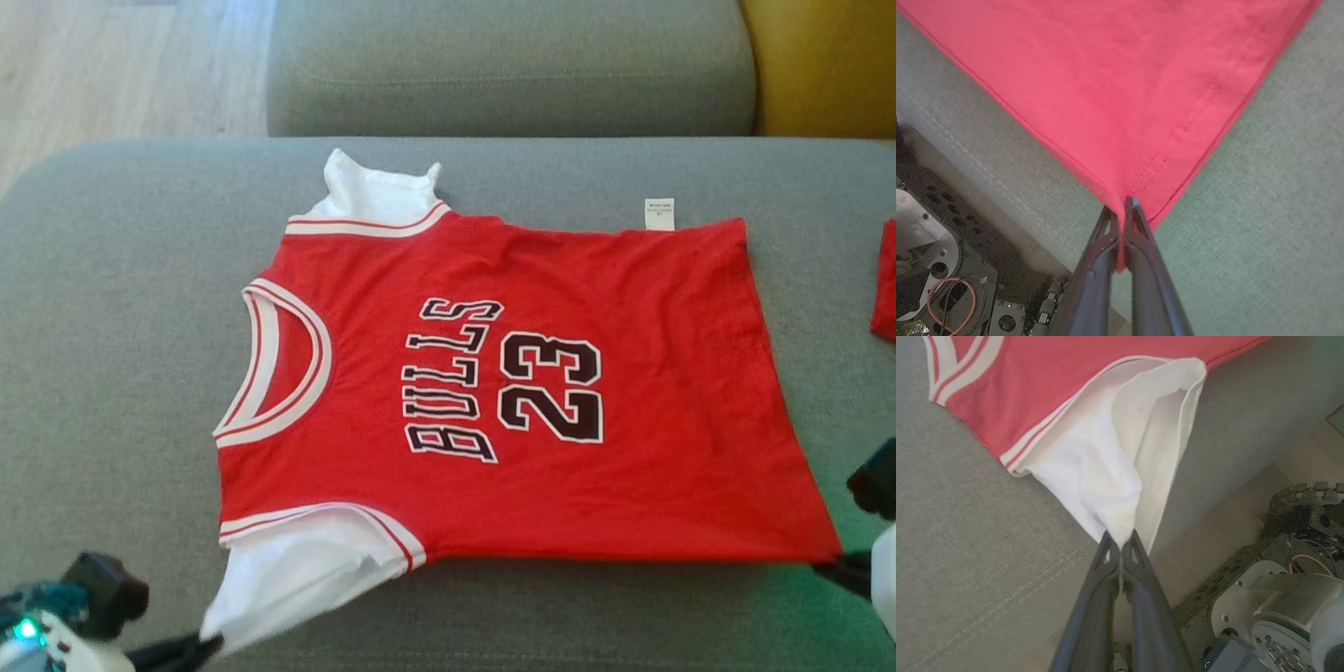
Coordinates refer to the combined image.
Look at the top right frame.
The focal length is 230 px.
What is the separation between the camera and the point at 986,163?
157 mm

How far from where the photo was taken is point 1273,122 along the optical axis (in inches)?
5.34

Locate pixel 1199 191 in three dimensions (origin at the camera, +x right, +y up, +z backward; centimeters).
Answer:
(4.7, -1.4, -13.8)

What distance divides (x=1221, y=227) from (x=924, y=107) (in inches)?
8.53

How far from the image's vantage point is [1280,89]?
0.446 ft

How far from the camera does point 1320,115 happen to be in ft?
0.442

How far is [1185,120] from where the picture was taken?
0.138 meters

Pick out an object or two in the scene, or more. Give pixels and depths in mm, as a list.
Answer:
- jersey (1118,84): 143 mm

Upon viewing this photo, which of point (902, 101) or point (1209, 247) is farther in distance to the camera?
point (902, 101)

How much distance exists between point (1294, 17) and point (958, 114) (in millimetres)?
215

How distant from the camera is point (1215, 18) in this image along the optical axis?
0.136 metres

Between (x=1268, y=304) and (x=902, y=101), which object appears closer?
(x=1268, y=304)

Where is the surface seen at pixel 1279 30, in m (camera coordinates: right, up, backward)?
(0.091, 0.078, -0.133)

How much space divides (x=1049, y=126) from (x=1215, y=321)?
16.0 centimetres

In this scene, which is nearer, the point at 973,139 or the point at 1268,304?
the point at 1268,304

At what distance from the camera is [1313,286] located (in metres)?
0.131

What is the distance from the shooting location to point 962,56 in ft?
0.492

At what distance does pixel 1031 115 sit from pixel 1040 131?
1.2cm
